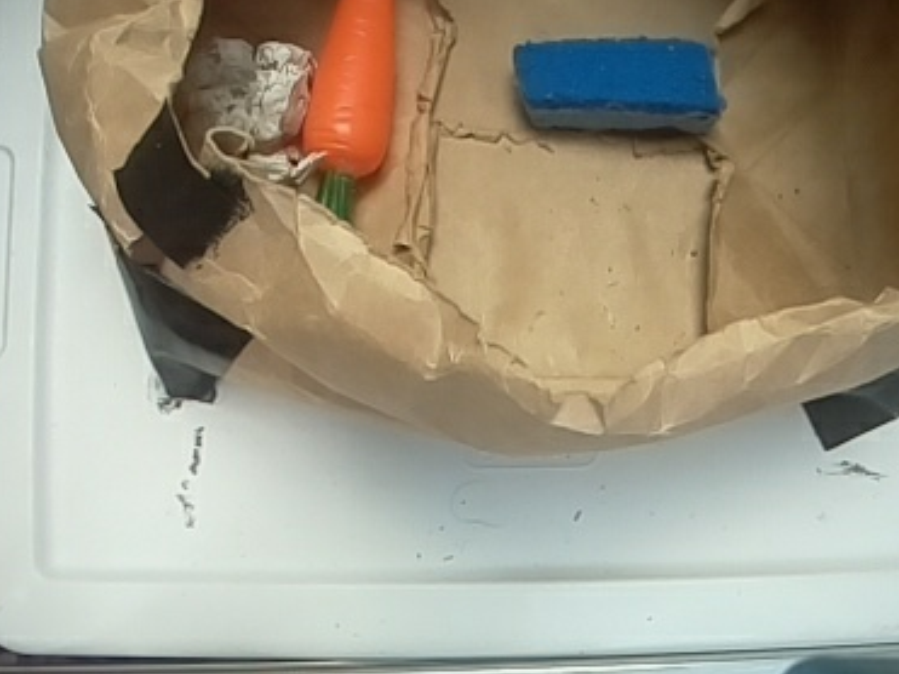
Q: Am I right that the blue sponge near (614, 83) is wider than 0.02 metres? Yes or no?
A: yes
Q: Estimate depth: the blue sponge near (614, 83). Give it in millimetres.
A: about 268 millimetres
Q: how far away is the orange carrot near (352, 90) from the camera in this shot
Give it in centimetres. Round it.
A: about 27 centimetres
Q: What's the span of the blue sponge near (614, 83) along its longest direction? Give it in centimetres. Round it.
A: about 7 centimetres
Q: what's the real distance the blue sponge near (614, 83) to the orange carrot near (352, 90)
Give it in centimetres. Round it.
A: about 9 centimetres
